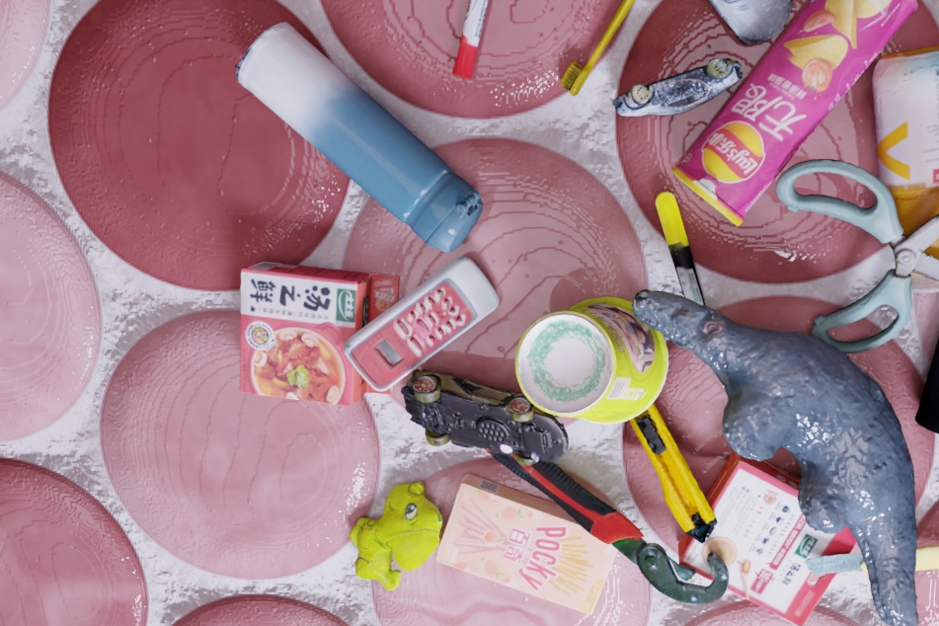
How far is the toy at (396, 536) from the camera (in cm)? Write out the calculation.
Opposite edges: (356, 575), (434, 504)
Physical size ≈ 9.8 cm
Apparent size = √((434 − 356)² + (575 − 504)²) = 105 px
Focal length ≈ 910 px
Depth = focal length × physical size / apparent size = 910 × 9.8 / 105 = 84.9 cm
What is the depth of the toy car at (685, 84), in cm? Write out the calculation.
Opposite edges: (616, 113), (742, 72)
Physical size ≈ 10.6 cm
Apparent size = √((742 − 616)² + (113 − 72)²) = 133 px
Depth = focal length × physical size / apparent size = 910 × 10.6 / 133 = 72.5 cm
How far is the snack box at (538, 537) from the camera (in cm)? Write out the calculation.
Opposite edges: (447, 516), (610, 573)
Physical size ≈ 16.0 cm
Apparent size = √((610 − 447)² + (573 − 516)²) = 173 px
Depth = focal length × physical size / apparent size = 910 × 16.0 / 173 = 84.2 cm
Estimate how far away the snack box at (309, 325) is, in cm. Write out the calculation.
Opposite edges: (240, 299), (397, 299)
Physical size ≈ 13.8 cm
Apparent size = 397 − 240 = 157 px
Depth = focal length × physical size / apparent size = 910 × 13.8 / 157 = 80.0 cm
